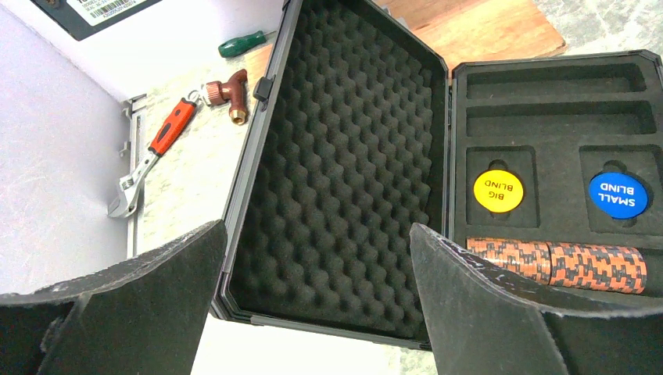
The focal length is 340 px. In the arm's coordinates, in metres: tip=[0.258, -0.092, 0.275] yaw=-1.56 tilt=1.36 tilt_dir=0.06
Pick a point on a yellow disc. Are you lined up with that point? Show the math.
Yellow disc: at (498, 187)
Spot straight below the gripper: (367, 290)
Offset right in the image ≈ 0.136 m
Offset up in the image ≈ 0.114 m
Image right, in the arm's axes = (cos(yaw), sin(yaw)) = (cos(-1.56), sin(-1.56)) = (0.011, -1.000)
Image up, in the arm's axes = (-sin(yaw), cos(yaw)) = (1.000, 0.011)
Move = offset right × image right + offset up × image up = 0.136 × (0.011, -1.000) + 0.114 × (1.000, 0.011) = (0.115, -0.135) m
New position = tip + move = (0.258, -0.092) + (0.115, -0.135) = (0.373, -0.227) m
Distance to move = √(0.115² + (-0.135)²) = 0.177 m
Lined up (within 0.02 m)? 0.177 ≥ 0.02, so no
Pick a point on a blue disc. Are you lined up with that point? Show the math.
Blue disc: at (618, 193)
Spot straight below the gripper: (367, 290)
Offset right in the image ≈ 0.240 m
Offset up in the image ≈ 0.092 m
Image right, in the arm's axes = (cos(yaw), sin(yaw)) = (cos(-1.56), sin(-1.56)) = (0.011, -1.000)
Image up, in the arm's axes = (-sin(yaw), cos(yaw)) = (1.000, 0.011)
Move = offset right × image right + offset up × image up = 0.240 × (0.011, -1.000) + 0.092 × (1.000, 0.011) = (0.095, -0.239) m
New position = tip + move = (0.258, -0.092) + (0.095, -0.239) = (0.353, -0.331) m
Distance to move = √(0.095² + (-0.239)²) = 0.257 m
Lined up (within 0.02 m)? 0.257 ≥ 0.02, so no
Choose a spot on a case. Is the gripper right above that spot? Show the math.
Case: at (371, 142)
Spot straight below the gripper: (367, 290)
Offset right in the image ≈ 0.012 m
Offset up in the image ≈ 0.138 m
Image right, in the arm's axes = (cos(yaw), sin(yaw)) = (cos(-1.56), sin(-1.56)) = (0.011, -1.000)
Image up, in the arm's axes = (-sin(yaw), cos(yaw)) = (1.000, 0.011)
Move = offset right × image right + offset up × image up = 0.012 × (0.011, -1.000) + 0.138 × (1.000, 0.011) = (0.138, -0.010) m
New position = tip + move = (0.258, -0.092) + (0.138, -0.010) = (0.396, -0.102) m
Distance to move = √(0.138² + (-0.010)²) = 0.138 m
Lined up (within 0.02 m)? 0.138 ≥ 0.02, so no
